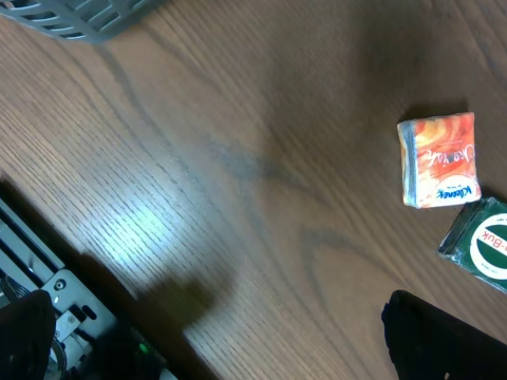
Which way is the orange tissue pack @ column 437, row 137 from the fingertips, left or right, and how far? Use cm.
Answer:
right by 17.7
How far do I need to slide sideways to line up with the green box @ column 495, row 242? Use cm.
Answer:
right by 23.3
What's the distance to the green box @ column 495, row 242 from the camera position? Use cm. Just the number.
Answer:
28.2
Given the gripper's current pointing direction, how far ahead of the fingertips is the orange tissue pack @ column 437, row 137? Use cm. Just the number.
Answer:
19.2
